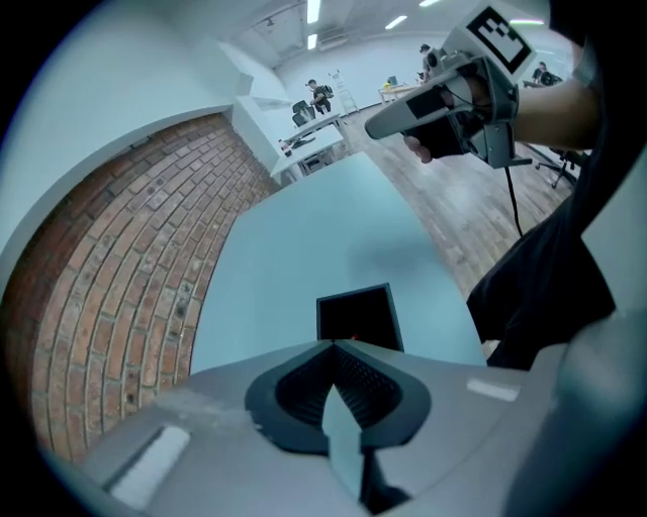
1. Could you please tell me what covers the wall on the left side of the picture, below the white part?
It is a surface of reddish-brown bricks.
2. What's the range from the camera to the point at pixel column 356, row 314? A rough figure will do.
approximately 17 cm
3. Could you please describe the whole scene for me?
The camera looks over a gripper towards a pale table with a black square object on it, beside a brick wall. On the right, a person in dark clothing holds a grey device bearing a black-and-white marker. Behind them is a bright room with a wood-look floor, desks, chairs and other people.
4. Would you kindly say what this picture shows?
A wide-angle view from a gripper shows a pale table with a dark square object on it, a person's arm with a handheld device, and an office-like room behind.
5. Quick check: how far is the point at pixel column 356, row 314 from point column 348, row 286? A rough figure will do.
approximately 13 cm
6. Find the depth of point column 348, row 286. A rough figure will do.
approximately 30 cm
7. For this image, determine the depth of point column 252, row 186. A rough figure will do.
approximately 104 cm
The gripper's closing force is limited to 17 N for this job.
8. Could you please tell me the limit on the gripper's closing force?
17 N.
